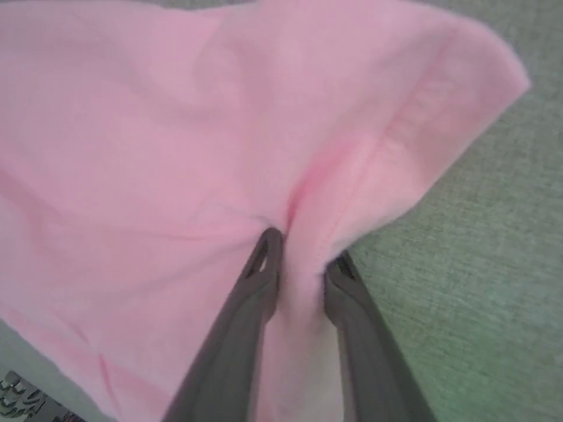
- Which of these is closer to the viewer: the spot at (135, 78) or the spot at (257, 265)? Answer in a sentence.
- Between the spot at (135, 78) and the spot at (257, 265), the one that comes first in depth is the spot at (257, 265).
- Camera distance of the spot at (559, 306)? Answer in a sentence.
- From the viewpoint of this photo, the spot at (559, 306) is 7.6cm away.
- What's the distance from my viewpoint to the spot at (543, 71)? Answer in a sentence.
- Seen from the camera, the spot at (543, 71) lies at a depth of 7.4cm.
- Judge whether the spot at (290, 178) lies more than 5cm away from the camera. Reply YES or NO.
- YES
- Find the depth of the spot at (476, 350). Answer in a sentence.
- From where the picture was taken, the spot at (476, 350) is about 8.3cm away.
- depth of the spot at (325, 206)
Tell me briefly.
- The depth of the spot at (325, 206) is 9.0cm.
